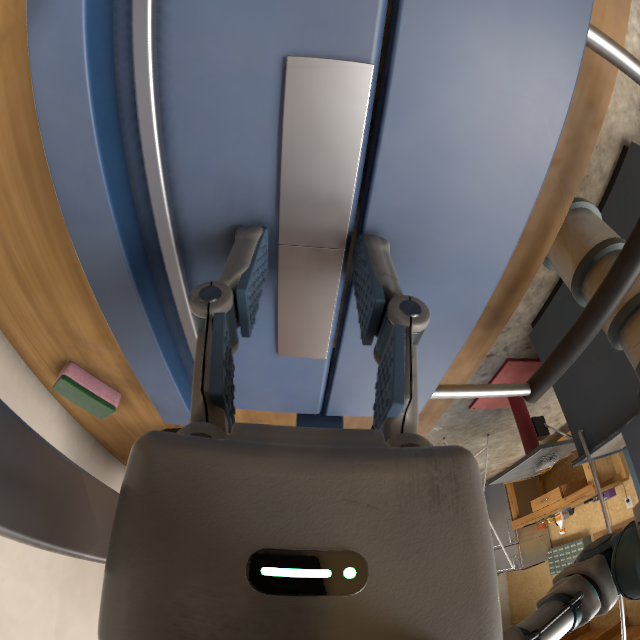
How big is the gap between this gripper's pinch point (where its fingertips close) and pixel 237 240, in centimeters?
3.3

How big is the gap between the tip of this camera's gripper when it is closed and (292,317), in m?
0.04

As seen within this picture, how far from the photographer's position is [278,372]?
8.44 inches

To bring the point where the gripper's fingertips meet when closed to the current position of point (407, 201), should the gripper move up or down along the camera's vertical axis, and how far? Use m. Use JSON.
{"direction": "up", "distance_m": 0.029}

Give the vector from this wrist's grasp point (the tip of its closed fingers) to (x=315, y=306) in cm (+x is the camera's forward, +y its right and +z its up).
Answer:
(3.2, 0.1, -1.4)

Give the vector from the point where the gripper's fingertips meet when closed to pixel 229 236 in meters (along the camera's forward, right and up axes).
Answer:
(0.005, -0.037, 0.017)

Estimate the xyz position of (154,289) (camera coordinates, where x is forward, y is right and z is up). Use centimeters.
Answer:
(15.6, -8.8, 1.6)

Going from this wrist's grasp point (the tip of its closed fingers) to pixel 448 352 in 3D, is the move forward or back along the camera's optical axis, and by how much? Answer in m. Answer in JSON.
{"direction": "forward", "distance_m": 0.065}

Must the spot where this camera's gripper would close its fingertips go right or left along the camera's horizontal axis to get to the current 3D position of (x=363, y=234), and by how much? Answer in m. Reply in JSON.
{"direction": "right", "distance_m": 0.023}

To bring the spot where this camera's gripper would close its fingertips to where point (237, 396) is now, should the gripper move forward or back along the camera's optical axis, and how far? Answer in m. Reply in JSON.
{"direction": "forward", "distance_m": 0.104}

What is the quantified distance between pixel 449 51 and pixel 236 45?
7.5cm

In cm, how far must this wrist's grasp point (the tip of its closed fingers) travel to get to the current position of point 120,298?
9.6

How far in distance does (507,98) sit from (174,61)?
127 millimetres

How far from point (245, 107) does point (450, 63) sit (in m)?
0.08

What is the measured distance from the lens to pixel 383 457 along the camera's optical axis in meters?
0.06

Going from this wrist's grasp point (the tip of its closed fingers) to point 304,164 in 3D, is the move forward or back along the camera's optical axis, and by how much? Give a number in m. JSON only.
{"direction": "back", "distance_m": 0.021}

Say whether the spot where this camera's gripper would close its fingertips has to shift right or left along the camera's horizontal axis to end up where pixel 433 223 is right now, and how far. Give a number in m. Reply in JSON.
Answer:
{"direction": "right", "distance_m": 0.055}

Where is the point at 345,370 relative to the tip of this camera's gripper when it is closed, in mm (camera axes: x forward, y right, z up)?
(78, 21, -54)

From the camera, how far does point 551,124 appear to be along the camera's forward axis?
94 mm

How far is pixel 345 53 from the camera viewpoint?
8.5 cm
